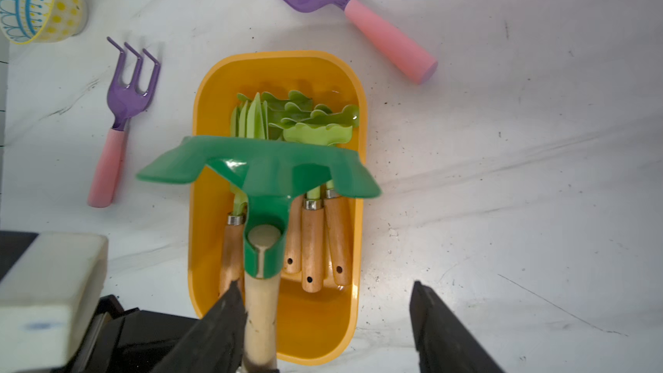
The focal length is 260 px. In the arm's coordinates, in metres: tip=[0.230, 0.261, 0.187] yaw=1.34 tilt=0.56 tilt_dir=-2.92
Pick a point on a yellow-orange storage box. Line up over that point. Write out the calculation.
Yellow-orange storage box: pixel (309, 323)
Going straight down, the gripper lands at: (378, 214)
Offset right in the picture ≈ -0.063 m
Offset up in the picture ≈ -0.097 m
Picture right, in the arm's axes = (cos(yaw), sin(yaw)) = (cos(1.34), sin(1.34)) = (0.229, 0.973)
Picture up, in the arm's axes = (-sin(yaw), cos(yaw)) = (-0.973, 0.229)
Move = offset right · picture right + offset up · picture up = -0.063 · (0.229, 0.973) + (-0.097) · (-0.973, 0.229) = (0.080, -0.084) m
Target = tip + move = (0.230, 0.261) + (0.080, -0.084) = (0.310, 0.177) m
Distance to move = √(0.080² + (-0.084)²) = 0.116 m
Already lined up (within 0.02 m)? 0.116 ≥ 0.02, so no
